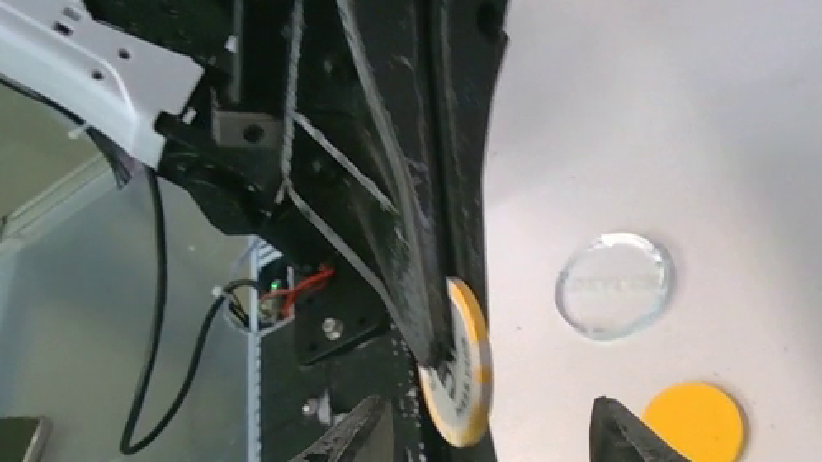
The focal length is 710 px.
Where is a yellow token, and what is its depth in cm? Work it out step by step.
Location: (695, 419)
Endpoints: (666, 390), (738, 457)
Apparent span = sqrt((738 - 666)^2 + (457 - 390)^2) = 98 px
True span: about 4.7 cm
Depth = focal length * true span / apparent span = 710 * 4.7 / 98 = 34.1 cm
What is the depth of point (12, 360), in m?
0.683
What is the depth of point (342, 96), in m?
0.188
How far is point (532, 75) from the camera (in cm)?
51.3
